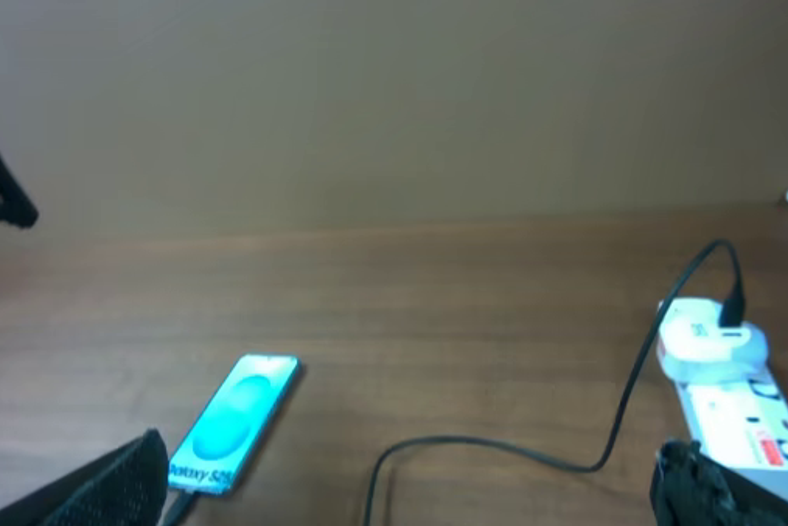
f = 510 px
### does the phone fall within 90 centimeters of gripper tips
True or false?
true

